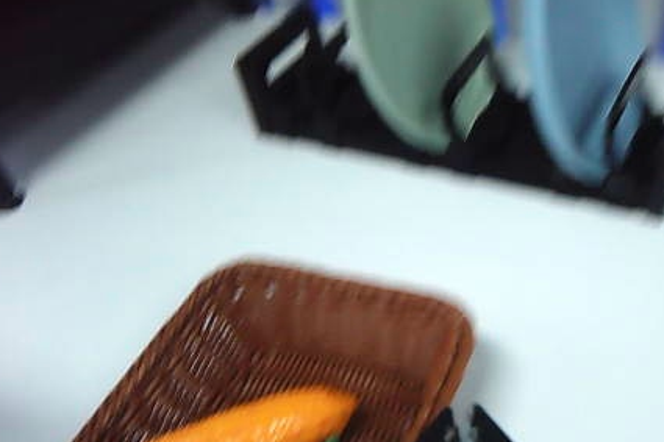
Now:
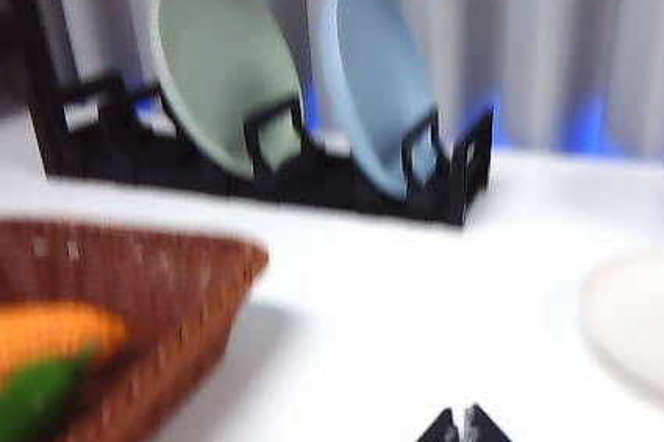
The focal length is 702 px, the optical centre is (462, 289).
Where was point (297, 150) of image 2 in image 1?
[487, 101]
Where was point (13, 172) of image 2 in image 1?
[227, 125]
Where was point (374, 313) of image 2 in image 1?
[572, 344]
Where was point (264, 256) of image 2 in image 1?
[472, 330]
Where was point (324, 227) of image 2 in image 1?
[519, 209]
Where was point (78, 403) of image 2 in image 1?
out of view
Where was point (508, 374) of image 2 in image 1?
out of view
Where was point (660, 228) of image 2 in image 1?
out of view
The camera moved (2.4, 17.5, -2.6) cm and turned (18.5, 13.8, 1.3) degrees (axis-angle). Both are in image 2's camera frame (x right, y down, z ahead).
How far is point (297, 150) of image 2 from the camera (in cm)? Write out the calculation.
Same point in image 1: (487, 101)
Lens distortion: small
With the camera's turn undone = (487, 101) rotated by (-18.5, -13.8, -1.3) degrees = (315, 333)
Parallax in y = 333 − 150 = 183 px
Pixels from centre = 333 − 289 = 44 px
Depth = (focal length × move down − pixels from centre × move ahead) / parallax = (702 × 17.5 − 44 × (-2.6)) / 183 = (12285 − (-114.4)) / 183 = 12399.4 / 183 = 67.8 cm
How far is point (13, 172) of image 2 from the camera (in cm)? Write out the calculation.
Same point in image 1: (227, 125)
Lens distortion: small
With the camera's turn undone = (227, 125) rotated by (-18.5, -13.8, -1.3) degrees = (24, 358)
Parallax in y = 358 − 172 = 186 px
Pixels from centre = 358 − 289 = 69 px
Depth = (focal length × move down − pixels from centre × move ahead) / parallax = (702 × 17.5 − 69 × (-2.6)) / 186 = (12285 − (-179.4)) / 186 = 12464.4 / 186 = 67.0 cm
